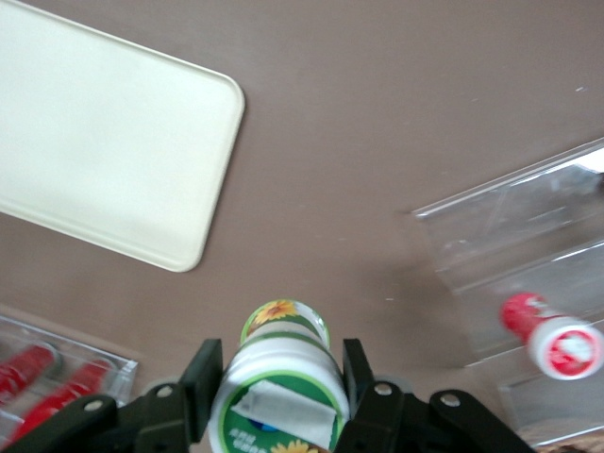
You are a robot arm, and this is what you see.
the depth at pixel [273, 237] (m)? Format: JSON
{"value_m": 0.50}
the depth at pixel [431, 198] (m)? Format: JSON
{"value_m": 0.47}
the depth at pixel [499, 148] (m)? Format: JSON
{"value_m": 0.46}
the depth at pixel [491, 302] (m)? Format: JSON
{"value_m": 0.49}
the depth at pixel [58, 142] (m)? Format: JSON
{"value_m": 0.49}
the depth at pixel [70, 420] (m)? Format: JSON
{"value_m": 0.09}
